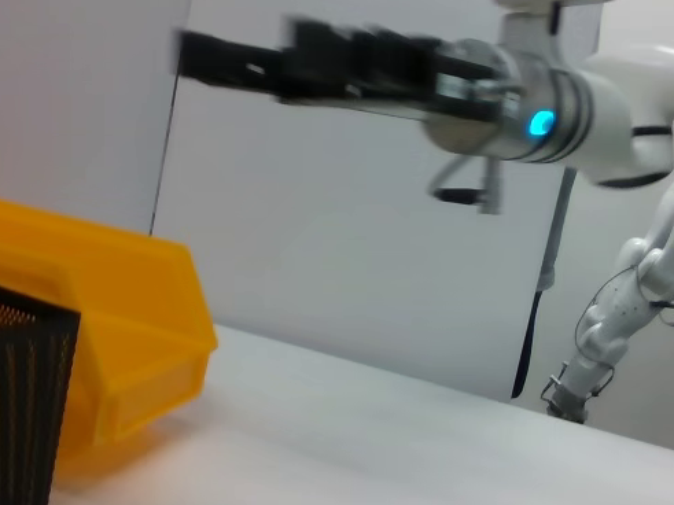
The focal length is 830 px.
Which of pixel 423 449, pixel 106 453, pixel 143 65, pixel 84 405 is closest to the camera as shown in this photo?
pixel 84 405

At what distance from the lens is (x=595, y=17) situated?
0.786 metres

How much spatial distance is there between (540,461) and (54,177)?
1.509 ft

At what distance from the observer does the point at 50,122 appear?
69.4cm

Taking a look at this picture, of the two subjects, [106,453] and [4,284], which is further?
[106,453]

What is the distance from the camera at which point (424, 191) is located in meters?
0.826

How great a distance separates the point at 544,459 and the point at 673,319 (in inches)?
69.75

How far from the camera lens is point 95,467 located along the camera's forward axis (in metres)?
0.477

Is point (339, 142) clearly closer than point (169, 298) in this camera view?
No

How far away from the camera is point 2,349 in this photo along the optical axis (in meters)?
0.337

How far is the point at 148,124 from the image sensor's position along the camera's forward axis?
0.848 m

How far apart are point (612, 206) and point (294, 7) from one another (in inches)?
69.26

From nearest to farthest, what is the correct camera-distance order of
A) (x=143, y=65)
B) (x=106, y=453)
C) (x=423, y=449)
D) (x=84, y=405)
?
(x=84, y=405)
(x=106, y=453)
(x=423, y=449)
(x=143, y=65)

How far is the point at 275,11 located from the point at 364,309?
12.31 inches

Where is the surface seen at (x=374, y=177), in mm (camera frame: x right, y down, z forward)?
(37, -75, 834)

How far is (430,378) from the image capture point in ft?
2.761

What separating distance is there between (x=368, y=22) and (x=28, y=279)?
19.50 inches

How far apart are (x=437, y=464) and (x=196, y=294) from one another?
20.5 centimetres

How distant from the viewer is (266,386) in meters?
0.688

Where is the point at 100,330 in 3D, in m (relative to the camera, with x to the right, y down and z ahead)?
(-0.159, 0.052, 0.560)

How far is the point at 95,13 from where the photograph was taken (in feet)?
2.373

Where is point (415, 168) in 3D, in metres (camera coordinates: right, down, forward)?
(0.077, -0.083, 0.826)

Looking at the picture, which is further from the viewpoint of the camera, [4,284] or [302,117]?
[302,117]
